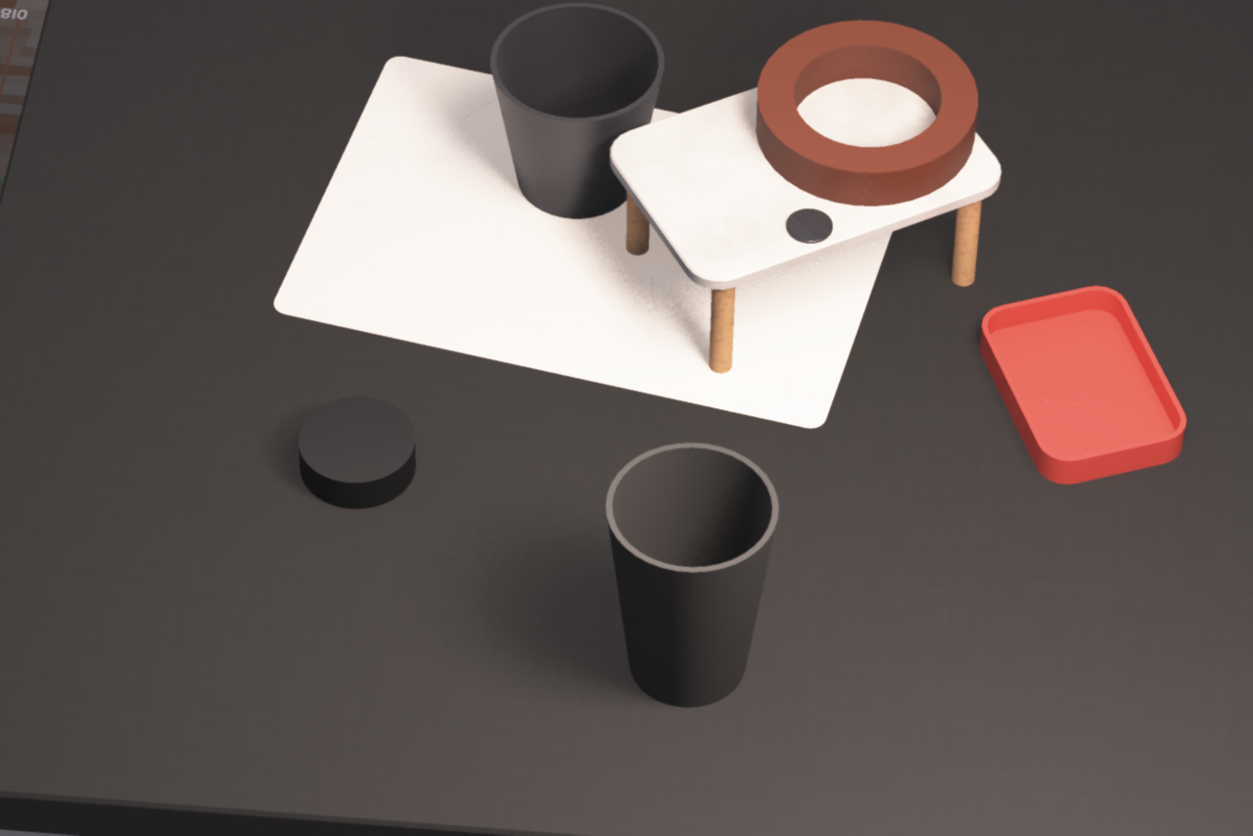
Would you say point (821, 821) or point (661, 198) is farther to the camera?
point (661, 198)

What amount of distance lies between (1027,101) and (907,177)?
0.642 ft

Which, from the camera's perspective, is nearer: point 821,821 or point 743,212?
point 821,821

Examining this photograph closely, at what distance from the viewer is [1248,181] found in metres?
2.586

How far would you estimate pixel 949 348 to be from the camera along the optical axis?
2.500m

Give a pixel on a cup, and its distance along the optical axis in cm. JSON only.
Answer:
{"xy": [690, 567], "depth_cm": 224.6}

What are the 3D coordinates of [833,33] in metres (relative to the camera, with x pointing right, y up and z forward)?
(0.107, 0.199, 2.514)

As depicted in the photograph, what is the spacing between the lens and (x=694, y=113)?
2.508 m

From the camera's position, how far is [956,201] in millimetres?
2468

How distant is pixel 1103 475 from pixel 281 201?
1.524 feet

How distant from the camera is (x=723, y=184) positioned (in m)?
2.472

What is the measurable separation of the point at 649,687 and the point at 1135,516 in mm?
271

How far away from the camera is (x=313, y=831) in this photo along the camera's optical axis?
2296 mm

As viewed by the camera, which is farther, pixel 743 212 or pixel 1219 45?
pixel 1219 45

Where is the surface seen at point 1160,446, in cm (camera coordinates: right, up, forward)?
(26.8, -1.5, 243.7)

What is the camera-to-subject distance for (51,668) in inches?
92.46

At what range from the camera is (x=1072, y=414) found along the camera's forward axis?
2.465 m

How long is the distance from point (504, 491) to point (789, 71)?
0.267 meters
